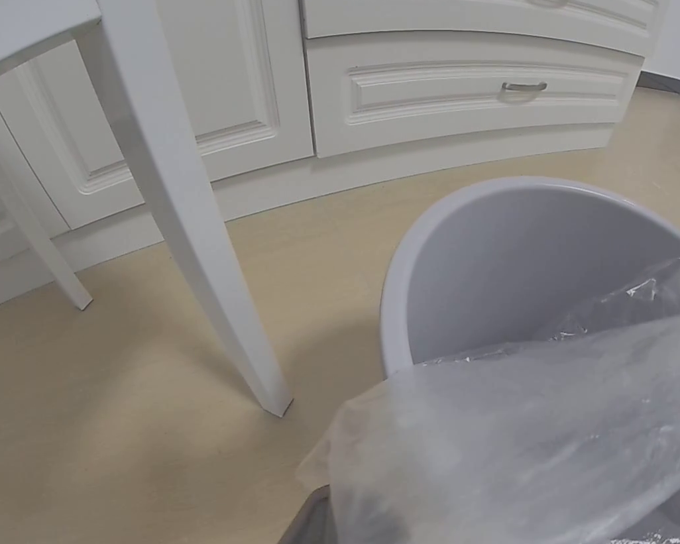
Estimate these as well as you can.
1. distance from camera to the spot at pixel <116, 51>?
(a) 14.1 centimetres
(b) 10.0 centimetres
(b)
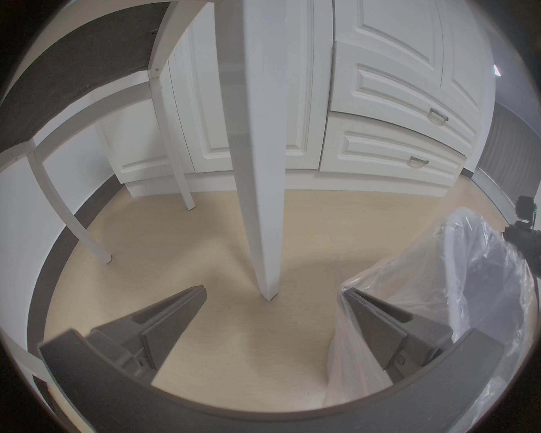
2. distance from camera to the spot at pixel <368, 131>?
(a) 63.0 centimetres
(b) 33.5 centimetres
(b)
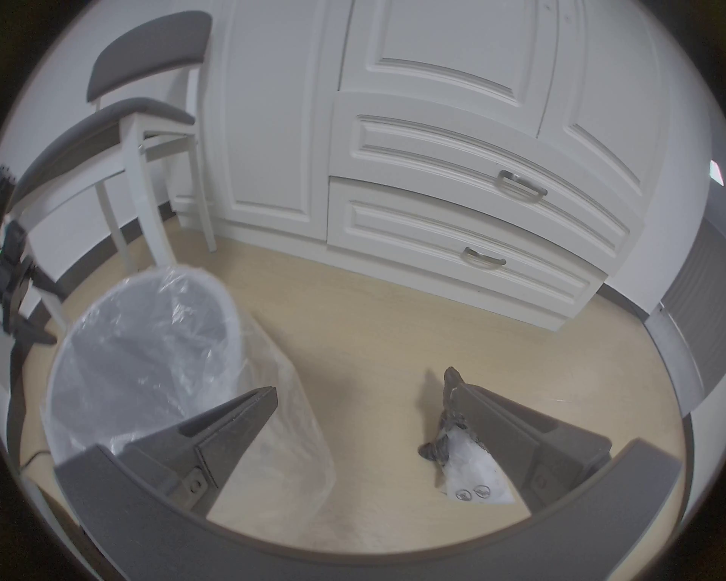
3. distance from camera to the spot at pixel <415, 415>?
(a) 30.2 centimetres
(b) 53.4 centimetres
(a)
